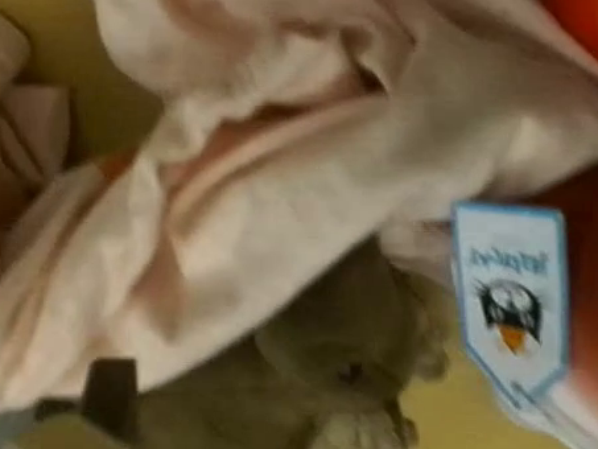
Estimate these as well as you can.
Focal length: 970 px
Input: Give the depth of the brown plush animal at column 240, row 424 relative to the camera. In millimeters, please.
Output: About 305 mm
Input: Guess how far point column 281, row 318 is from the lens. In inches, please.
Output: About 10.1 in
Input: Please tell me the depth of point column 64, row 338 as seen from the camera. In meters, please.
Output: About 0.251 m
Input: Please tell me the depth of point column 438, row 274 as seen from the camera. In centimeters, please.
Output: About 26.9 cm
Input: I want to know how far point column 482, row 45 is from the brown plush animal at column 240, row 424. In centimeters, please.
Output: About 14.0 cm
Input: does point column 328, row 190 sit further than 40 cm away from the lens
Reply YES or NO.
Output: NO
